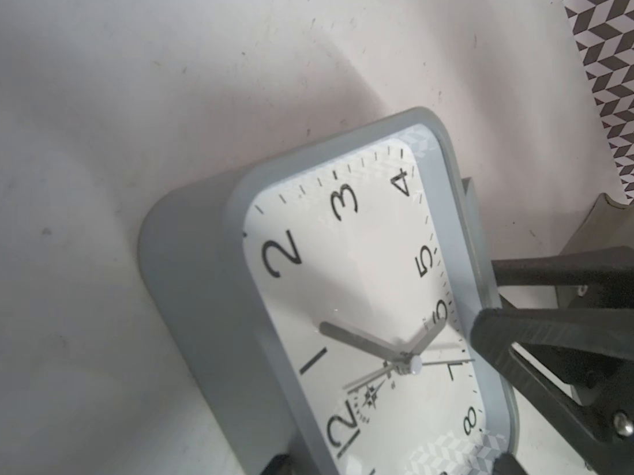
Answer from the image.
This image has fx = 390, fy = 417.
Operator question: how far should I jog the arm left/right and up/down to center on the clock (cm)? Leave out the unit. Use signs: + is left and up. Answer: [1.4, 2.9]
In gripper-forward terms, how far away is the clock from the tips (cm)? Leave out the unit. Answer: 3.7
